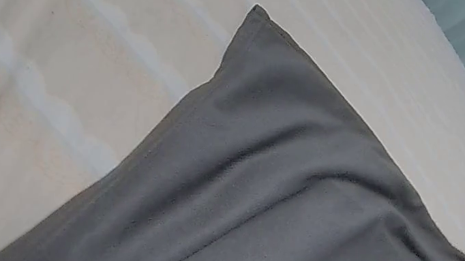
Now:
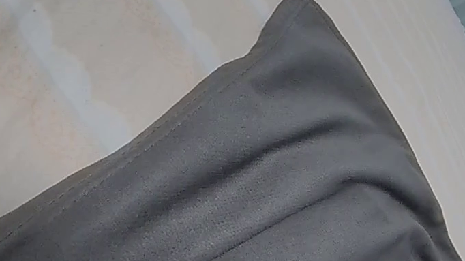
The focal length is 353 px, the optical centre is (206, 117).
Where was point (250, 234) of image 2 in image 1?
[227, 231]
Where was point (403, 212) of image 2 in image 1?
[377, 199]
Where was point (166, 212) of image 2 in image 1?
[152, 218]
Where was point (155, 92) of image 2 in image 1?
[134, 122]
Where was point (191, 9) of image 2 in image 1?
[158, 47]
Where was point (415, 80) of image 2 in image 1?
[381, 76]
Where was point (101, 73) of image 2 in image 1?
[88, 112]
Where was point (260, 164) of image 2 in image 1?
[230, 172]
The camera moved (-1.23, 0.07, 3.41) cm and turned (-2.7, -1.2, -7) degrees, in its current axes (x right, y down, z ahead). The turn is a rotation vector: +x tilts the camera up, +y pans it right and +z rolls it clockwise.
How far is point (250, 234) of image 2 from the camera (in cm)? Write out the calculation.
Match in image 1: (227, 231)
Lens distortion: small
Without the rotation = (227, 231) rotated by (2.7, 1.2, 7) degrees = (221, 215)
Parallax in x = 221 − 250 = -29 px
Pixels from centre = 221 − 206 = 15 px
Depth = (focal length × move right − pixels from centre × move ahead) ÷ parallax = (353 × (-1.23) − 15 × 3.41) ÷ (-29) = (-434.19 − 51.15) ÷ (-29) = -485.34 ÷ (-29) = 16.7 cm
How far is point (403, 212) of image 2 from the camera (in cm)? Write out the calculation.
Match in image 1: (377, 199)
Lens distortion: too large to triangulate
Depth by eye ≈ 27.8 cm
